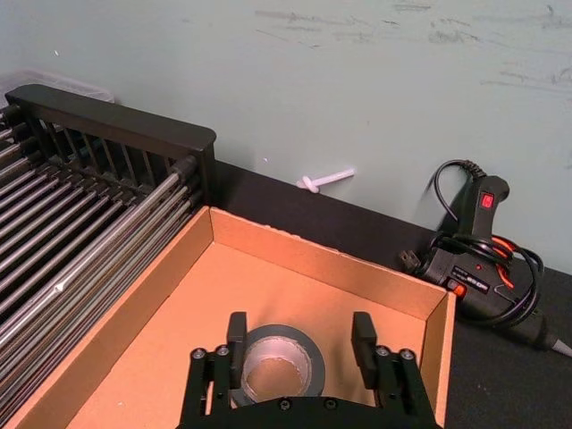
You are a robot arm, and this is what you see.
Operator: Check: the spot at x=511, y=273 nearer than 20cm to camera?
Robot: No
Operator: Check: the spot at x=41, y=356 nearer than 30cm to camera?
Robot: Yes
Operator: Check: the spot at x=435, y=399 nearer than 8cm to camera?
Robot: No
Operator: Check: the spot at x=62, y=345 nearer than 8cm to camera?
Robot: No
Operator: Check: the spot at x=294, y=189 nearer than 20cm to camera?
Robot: No
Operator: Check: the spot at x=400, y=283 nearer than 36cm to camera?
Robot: Yes
